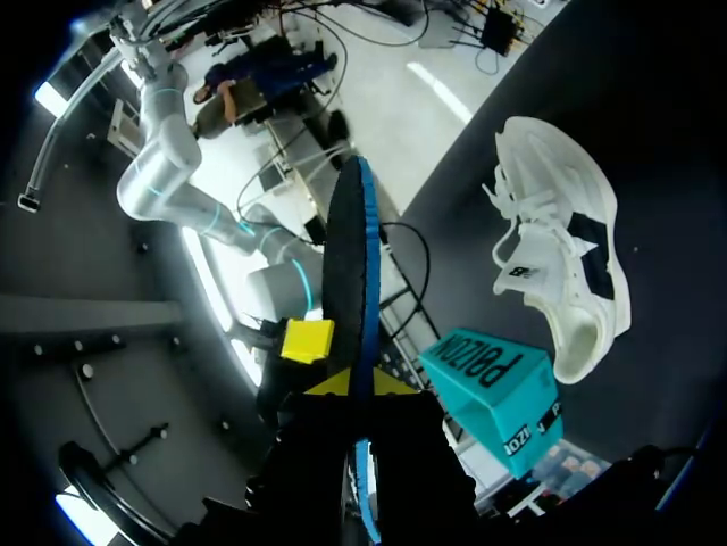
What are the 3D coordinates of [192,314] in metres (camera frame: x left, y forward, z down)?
(2.276, 2.607, 0.473)

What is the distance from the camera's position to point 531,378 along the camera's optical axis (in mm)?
324

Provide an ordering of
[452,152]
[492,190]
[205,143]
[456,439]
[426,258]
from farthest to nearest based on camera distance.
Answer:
[205,143], [456,439], [426,258], [452,152], [492,190]

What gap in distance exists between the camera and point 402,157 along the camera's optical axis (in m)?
1.857

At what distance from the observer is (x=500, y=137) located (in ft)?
0.603

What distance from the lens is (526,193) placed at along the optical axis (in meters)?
0.184

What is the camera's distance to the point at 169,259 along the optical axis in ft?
8.469

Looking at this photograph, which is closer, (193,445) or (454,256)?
(454,256)

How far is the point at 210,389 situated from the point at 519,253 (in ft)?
11.379

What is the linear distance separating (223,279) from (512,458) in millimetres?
3597

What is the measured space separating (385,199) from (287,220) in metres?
1.382

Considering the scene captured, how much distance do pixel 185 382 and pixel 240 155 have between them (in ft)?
11.320

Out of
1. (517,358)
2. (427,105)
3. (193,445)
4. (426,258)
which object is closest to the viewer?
(517,358)

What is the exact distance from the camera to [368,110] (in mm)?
1815

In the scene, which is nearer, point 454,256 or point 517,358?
point 517,358

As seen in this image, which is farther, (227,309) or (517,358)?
(227,309)

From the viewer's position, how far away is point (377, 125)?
6.108 ft

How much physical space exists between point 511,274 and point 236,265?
3484 mm

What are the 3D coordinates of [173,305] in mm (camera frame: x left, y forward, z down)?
(2422, 2357, 336)

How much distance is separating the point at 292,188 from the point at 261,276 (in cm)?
322.1

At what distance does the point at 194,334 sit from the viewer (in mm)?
2592

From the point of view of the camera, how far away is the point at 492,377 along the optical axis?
389 millimetres

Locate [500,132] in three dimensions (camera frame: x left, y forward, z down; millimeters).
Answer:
(-175, 226, -186)
